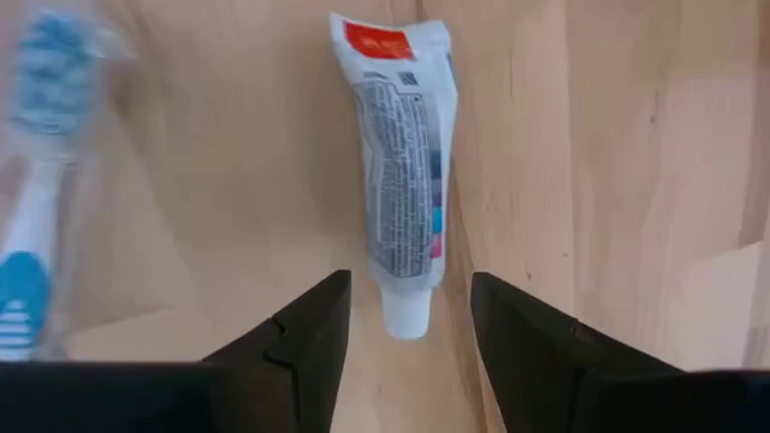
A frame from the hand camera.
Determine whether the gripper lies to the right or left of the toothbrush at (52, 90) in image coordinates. right
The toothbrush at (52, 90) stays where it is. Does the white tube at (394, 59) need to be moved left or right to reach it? left
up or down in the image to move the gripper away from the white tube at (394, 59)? down
